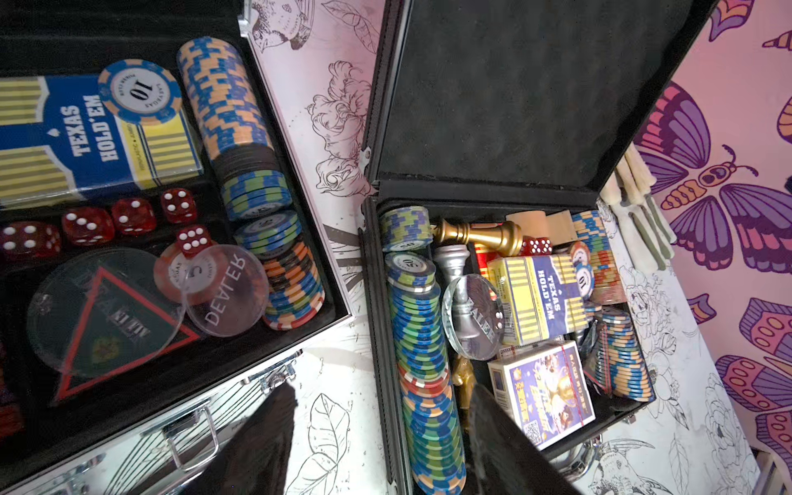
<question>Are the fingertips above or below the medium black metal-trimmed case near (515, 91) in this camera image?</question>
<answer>below</answer>
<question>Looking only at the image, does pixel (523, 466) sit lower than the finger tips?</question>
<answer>yes</answer>
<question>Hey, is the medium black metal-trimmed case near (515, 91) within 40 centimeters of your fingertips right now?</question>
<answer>yes</answer>
